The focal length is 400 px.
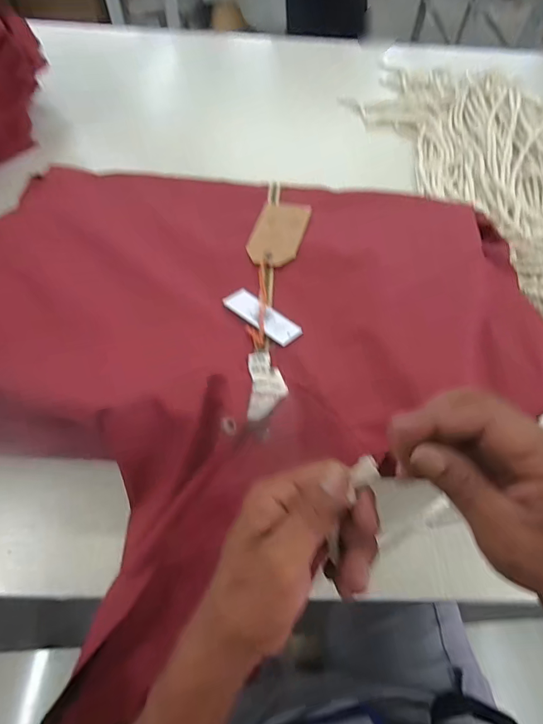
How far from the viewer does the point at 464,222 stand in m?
0.489

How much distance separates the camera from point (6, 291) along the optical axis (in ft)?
1.208

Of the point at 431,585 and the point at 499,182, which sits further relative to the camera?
the point at 499,182

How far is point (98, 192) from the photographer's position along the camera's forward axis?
487 millimetres

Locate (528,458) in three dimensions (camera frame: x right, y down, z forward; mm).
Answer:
(126, 47, 197)

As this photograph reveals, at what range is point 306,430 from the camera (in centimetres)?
35.8

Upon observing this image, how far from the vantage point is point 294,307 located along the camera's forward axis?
0.422 m

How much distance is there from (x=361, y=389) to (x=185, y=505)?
18.0cm

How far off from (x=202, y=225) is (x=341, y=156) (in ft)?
1.542

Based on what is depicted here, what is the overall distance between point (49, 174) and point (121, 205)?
0.123 meters

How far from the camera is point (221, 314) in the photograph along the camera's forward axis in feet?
1.336

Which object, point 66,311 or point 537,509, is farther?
point 66,311

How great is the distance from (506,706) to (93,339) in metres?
0.732

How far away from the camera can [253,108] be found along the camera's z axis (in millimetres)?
920

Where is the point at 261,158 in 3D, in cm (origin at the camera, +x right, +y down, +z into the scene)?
(-2.1, -42.8, 84.9)

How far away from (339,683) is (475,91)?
971 mm

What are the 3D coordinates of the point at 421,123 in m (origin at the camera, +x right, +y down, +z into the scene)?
(0.279, -0.444, 0.750)

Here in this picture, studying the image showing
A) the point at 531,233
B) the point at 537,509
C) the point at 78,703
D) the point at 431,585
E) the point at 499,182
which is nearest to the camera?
the point at 537,509

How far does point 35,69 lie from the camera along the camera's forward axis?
2.293 feet

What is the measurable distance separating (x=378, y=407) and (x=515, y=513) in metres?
0.166

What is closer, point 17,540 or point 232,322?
point 232,322

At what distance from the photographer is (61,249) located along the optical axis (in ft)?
1.333

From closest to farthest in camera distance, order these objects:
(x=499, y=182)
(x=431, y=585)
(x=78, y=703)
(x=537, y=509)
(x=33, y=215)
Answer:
1. (x=537, y=509)
2. (x=78, y=703)
3. (x=431, y=585)
4. (x=33, y=215)
5. (x=499, y=182)
